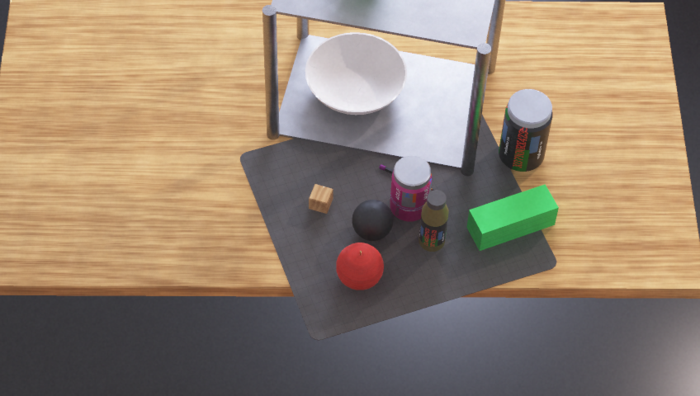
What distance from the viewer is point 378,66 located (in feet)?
9.29

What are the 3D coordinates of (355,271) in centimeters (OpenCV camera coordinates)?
(0.8, 11.5, 254.5)

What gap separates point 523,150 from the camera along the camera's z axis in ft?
8.78

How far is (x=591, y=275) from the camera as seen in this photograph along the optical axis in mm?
2622

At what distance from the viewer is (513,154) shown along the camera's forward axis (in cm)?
269.4

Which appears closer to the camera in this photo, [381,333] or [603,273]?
[603,273]

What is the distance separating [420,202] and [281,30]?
46.9 centimetres

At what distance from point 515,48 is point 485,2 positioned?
377 millimetres

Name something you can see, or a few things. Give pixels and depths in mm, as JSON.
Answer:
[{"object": "block", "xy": [512, 217], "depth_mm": 2619}, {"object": "jar", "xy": [525, 130], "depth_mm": 2635}]

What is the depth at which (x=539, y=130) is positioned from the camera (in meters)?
2.64

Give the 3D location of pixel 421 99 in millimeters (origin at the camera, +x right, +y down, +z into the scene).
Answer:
(123, -169, 2807)

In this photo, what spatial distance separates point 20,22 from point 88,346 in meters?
0.91

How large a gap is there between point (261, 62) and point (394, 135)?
0.28 m

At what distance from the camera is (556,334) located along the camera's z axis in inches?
141.35

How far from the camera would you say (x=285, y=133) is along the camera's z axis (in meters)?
2.76

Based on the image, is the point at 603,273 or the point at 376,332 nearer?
the point at 603,273

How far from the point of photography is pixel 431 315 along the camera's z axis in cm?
361.1
